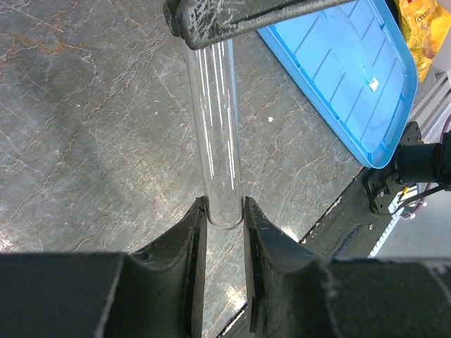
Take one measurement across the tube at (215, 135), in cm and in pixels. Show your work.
Actual span ≈ 1.8 cm
Edges: (196, 138), (237, 133)
Apparent span = √((237 − 196)² + (138 − 133)²) = 41 px
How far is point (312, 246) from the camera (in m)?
0.36
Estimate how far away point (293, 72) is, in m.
0.33
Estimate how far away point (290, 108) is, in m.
0.34
